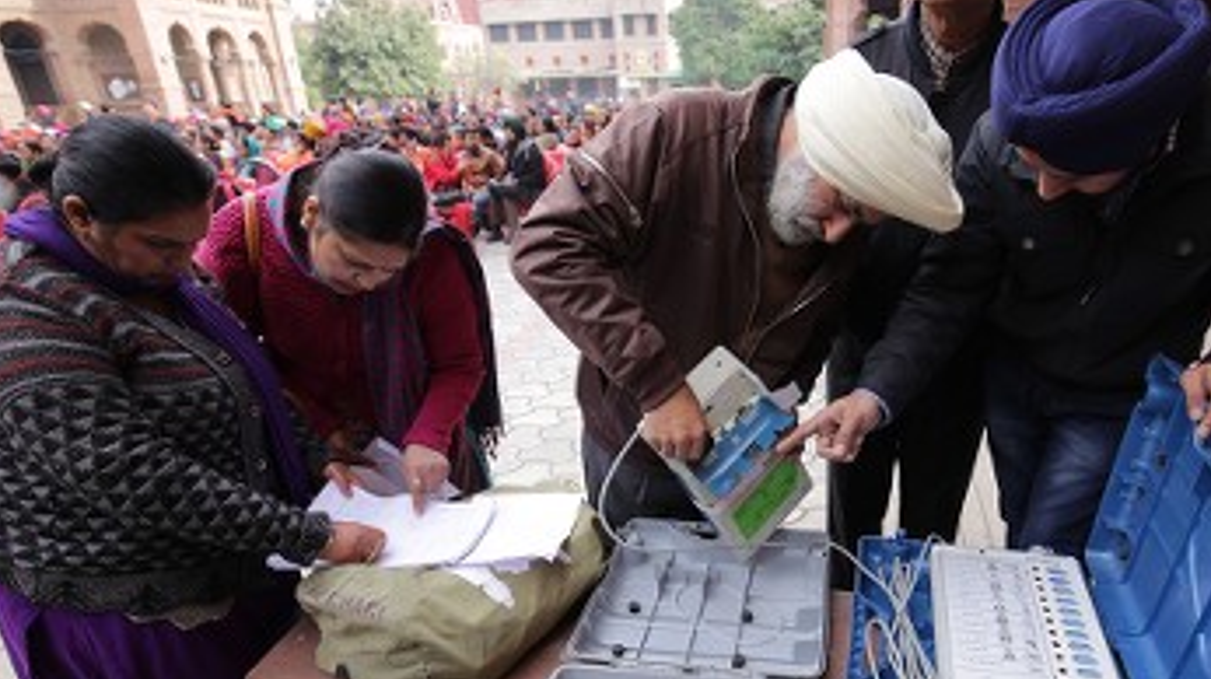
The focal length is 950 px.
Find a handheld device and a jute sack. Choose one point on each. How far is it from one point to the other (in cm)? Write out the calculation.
Handheld device: pixel (743, 453), depth ≈ 153.1 cm
Jute sack: pixel (442, 621), depth ≈ 142.2 cm
Gap in the image plane ≈ 51.7 cm
Depth gap = 153.1 - 142.2 = 10.9 cm
Distance = √(gap in the image plane² + depth gap²) = √(51.7² + 10.9²) = 52.8 cm
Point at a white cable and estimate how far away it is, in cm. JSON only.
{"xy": [904, 663], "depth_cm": 139.6}
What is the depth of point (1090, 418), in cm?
180.4
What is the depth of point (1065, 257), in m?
1.64
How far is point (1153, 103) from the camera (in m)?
1.30
